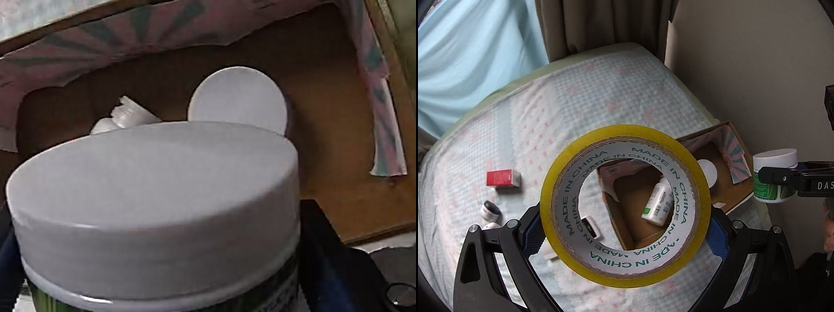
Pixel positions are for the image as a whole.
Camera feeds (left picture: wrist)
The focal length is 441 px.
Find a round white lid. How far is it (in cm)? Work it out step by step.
Location: (237, 102)
Edges: (195, 90), (289, 106)
Apparent span = √((289 − 195)² + (106 − 90)²) = 95 px
Real span ≈ 6.6 cm
Depth = focal length × real span ÷ apparent span = 441 × 6.6 ÷ 95 = 30.6 cm
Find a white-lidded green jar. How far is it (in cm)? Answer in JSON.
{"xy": [158, 263], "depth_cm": 7.2}
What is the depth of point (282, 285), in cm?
8.5
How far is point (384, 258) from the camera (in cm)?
27.7
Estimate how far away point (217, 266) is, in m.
0.074
